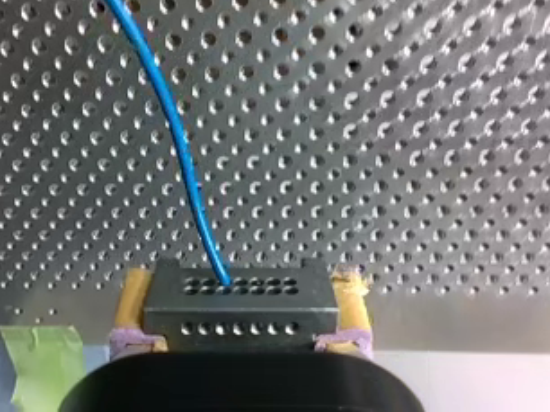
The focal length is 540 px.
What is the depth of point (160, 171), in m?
0.358
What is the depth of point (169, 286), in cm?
11.8
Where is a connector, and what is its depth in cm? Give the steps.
Position in the image: (239, 312)
Endpoints: (144, 304), (335, 304)
Size in pixels = 335 − 144 = 191 px
Real size ≈ 3.9 cm
Distance = focal length × real size ÷ size in pixels = 540 × 3.9 ÷ 191 = 11.0 cm
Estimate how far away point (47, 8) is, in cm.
30.1
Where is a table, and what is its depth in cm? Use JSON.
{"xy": [437, 116], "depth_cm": 31.6}
